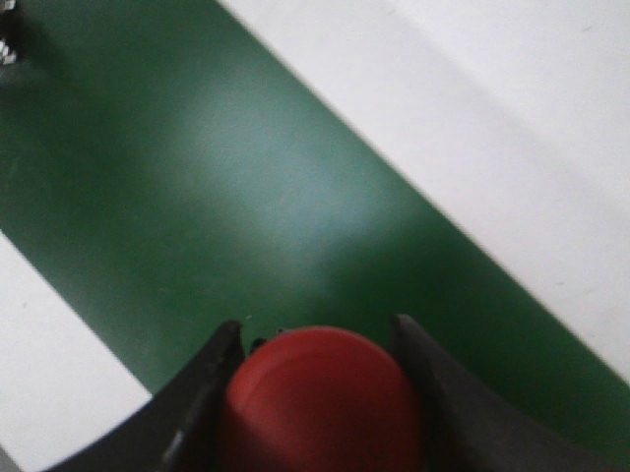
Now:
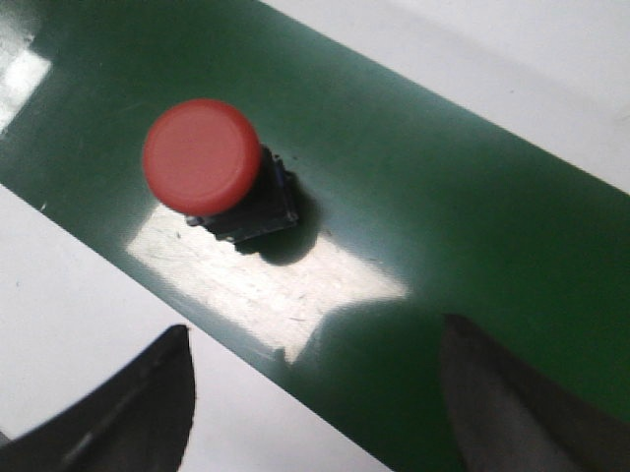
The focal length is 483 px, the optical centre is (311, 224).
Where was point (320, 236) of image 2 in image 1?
hidden
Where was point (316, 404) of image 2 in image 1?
out of view
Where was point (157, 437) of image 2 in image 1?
on the gripper
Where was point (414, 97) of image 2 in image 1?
[446, 239]
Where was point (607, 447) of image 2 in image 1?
on the gripper
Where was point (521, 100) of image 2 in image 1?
[562, 214]
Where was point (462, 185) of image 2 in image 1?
[477, 346]
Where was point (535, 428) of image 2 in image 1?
on the gripper
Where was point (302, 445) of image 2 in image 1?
out of view
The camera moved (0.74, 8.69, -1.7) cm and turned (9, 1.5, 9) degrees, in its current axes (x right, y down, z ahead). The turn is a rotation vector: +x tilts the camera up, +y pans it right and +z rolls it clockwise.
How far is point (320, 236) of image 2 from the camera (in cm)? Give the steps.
Same point in image 1: hidden, so can't triangulate
Depth by eye ≈ 21.5 cm
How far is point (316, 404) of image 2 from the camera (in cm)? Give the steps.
Same point in image 1: out of view, so can't triangulate
Depth by eye ≈ 20.2 cm
